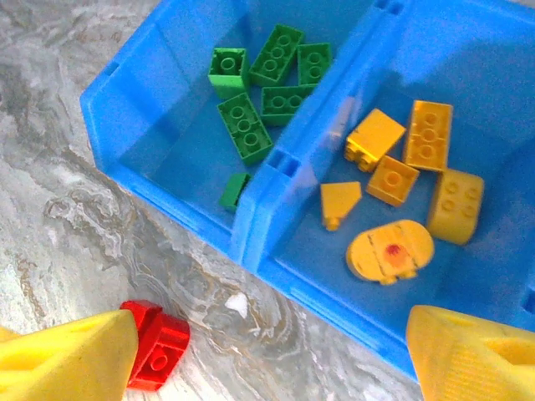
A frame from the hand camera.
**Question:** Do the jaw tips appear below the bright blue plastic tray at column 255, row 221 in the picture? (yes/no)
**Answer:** Yes

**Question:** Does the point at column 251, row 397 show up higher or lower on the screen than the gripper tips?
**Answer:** Lower

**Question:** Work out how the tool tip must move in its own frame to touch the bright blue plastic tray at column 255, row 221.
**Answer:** 0.9cm to the left, 2.5cm down, 10.6cm forward

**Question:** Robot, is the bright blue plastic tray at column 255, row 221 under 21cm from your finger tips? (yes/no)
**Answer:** Yes

